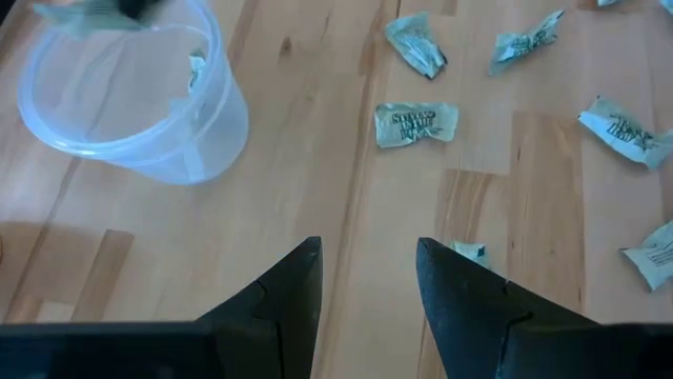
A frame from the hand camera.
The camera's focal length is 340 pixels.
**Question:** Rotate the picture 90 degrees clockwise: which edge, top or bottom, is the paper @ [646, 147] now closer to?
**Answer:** bottom

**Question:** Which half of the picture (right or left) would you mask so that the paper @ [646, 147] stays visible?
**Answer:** left

